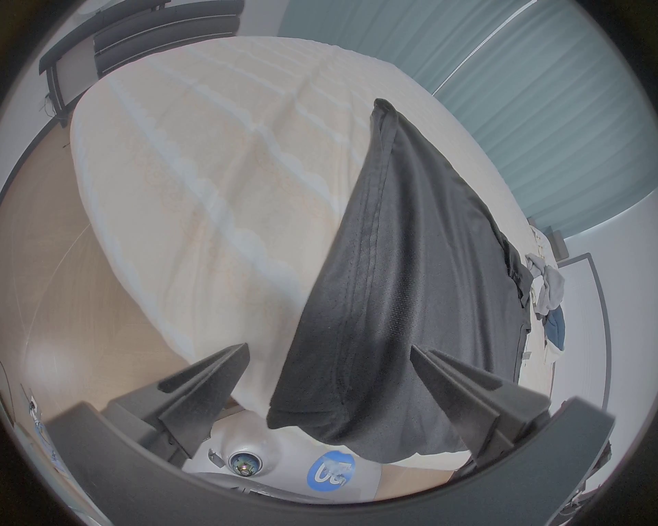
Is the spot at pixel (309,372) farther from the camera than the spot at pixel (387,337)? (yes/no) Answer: No.
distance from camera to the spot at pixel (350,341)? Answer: It's 4.1 inches away.
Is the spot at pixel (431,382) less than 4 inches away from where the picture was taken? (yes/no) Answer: Yes.
